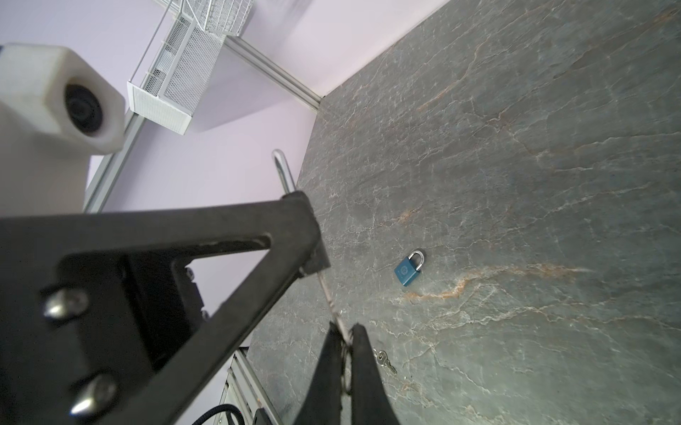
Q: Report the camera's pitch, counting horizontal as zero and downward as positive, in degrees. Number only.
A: 33
